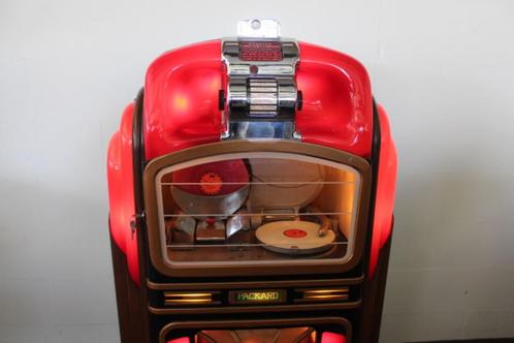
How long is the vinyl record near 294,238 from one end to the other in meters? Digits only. 0.25
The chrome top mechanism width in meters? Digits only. 0.19
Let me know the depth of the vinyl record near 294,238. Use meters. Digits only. 2.31
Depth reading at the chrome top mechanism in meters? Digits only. 2.06
